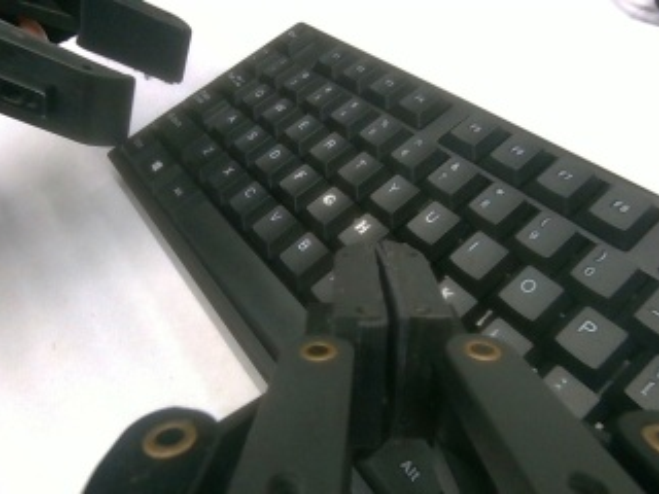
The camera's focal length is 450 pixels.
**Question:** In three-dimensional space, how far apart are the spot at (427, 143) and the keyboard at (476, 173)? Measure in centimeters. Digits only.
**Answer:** 2.4

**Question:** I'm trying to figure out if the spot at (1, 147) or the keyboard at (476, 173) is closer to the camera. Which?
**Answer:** keyboard at (476, 173)

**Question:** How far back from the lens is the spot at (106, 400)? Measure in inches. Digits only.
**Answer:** 6.4

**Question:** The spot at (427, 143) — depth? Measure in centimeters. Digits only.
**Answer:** 16.8

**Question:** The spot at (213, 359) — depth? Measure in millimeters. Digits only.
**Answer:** 161

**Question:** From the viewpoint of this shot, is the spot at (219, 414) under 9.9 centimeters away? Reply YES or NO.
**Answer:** NO.

